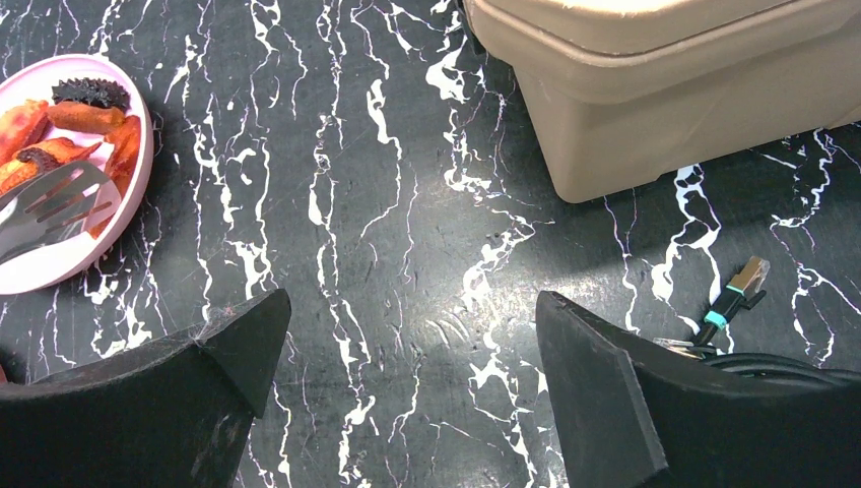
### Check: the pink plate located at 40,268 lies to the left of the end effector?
yep

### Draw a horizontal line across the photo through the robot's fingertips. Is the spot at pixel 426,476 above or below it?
below

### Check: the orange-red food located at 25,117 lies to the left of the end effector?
yep

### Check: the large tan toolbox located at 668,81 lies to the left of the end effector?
nope

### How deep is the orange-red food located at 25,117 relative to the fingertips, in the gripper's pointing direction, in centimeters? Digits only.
24.1

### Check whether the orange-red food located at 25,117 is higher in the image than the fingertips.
yep

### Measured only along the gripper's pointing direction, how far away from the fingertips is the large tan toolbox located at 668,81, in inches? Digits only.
0.9

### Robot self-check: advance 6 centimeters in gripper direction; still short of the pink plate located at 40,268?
yep

